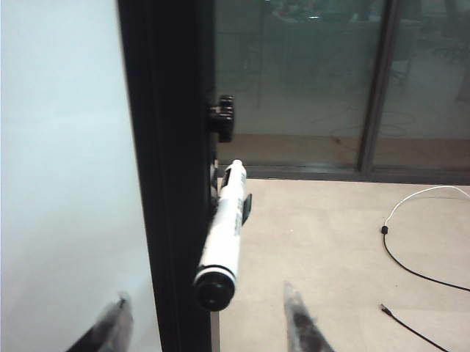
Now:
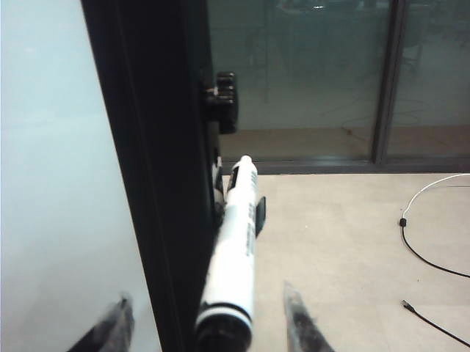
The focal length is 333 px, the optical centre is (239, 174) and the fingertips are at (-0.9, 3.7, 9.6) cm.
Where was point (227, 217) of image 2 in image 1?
[220, 208]
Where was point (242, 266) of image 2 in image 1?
[231, 242]
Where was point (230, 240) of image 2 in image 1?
[222, 225]
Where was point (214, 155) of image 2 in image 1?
[212, 158]
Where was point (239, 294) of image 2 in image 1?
[228, 260]
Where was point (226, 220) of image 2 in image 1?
[219, 210]
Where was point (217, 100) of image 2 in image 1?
[218, 117]
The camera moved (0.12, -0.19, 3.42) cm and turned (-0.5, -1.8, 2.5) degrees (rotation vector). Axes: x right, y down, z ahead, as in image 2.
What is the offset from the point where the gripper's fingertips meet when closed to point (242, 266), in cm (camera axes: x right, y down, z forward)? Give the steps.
Same point in image 1: (231, 242)
Lens distortion: small
Without the rotation = (231, 242) rotated by (0.5, 1.8, -2.5) degrees = (244, 239)
Parallax in y = 239 − 266 = -27 px
Pixels from centre = 239 − 174 = 65 px
Depth = (focal length × move down − pixels from centre × move ahead) / parallax = (333 × (-0.19) − 65 × 3.42) / (-27) = (-63.27 − 222.3) / (-27) = -285.57 / (-27) = 10.6 cm
Right of the camera = (x − centre x) × depth / focal length = (242 − 239) × 10.6 / 333 = 0.1 cm
Down from the camera = (y − centre y) × depth / focal length = (266 − 174) × 10.6 / 333 = 2.9 cm
Offset = (right, down, depth) − fingertips = (0.1, 2.9, 10.6) − (-0.9, 3.7, 9.6) = (1.0, -0.8, 1.0) cm
Between the fingers? maybe
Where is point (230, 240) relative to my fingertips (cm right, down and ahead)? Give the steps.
Same point in image 1: (222, 225)
Lens distortion: small
Without the rotation = (222, 225) rotated by (0.5, 1.8, -2.5) degrees = (235, 222)
Parallax in y = 222 − 240 = -18 px
Pixels from centre = 222 − 174 = 48 px
Depth = (focal length × move down − pixels from centre × move ahead) / parallax = (333 × (-0.19) − 48 × 3.42) / (-18) = (-63.27 − 164.16) / (-18) = -227.43 / (-18) = 12.6 cm
Right of the camera = (x − centre x) × depth / focal length = (230 − 239) × 12.6 / 333 = -0.3 cm
Down from the camera = (y − centre y) × depth / focal length = (240 − 174) × 12.6 / 333 = 2.5 cm
Offset = (right, down, depth) − fingertips = (-0.3, 2.5, 12.6) − (-0.9, 3.7, 9.6) = (0.6, -1.2, 3.0) cm
Between the fingers? no
